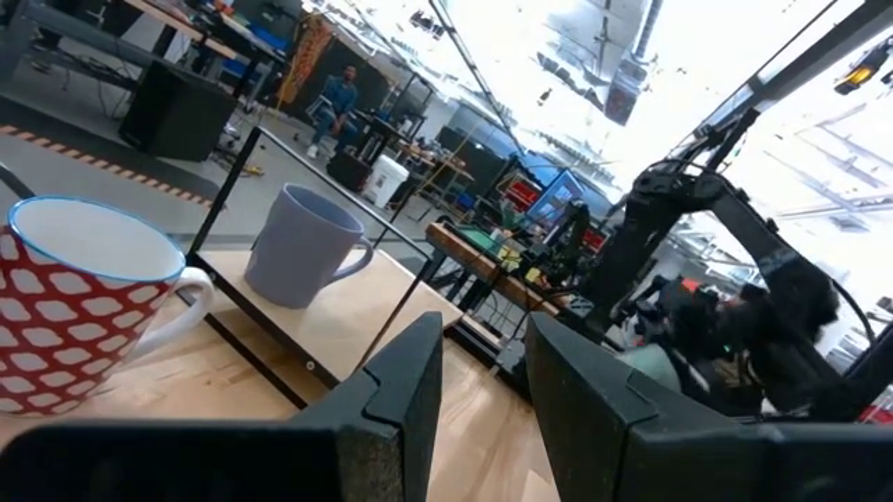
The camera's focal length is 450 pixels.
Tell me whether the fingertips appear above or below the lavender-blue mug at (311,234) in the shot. below
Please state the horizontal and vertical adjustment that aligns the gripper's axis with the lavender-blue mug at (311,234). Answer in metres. 0.133 m to the left, 0.064 m down
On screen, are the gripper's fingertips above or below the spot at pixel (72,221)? below
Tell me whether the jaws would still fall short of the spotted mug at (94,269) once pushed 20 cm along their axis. no
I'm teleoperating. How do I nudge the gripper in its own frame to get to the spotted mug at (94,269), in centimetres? 18.7 cm to the left, 2.7 cm down, 10.9 cm forward
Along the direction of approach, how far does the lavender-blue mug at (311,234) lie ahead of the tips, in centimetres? approximately 28.4 cm
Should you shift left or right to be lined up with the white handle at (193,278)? left
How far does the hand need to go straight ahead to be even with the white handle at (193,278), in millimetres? approximately 171 mm
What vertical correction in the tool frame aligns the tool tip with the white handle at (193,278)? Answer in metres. 0.058 m down
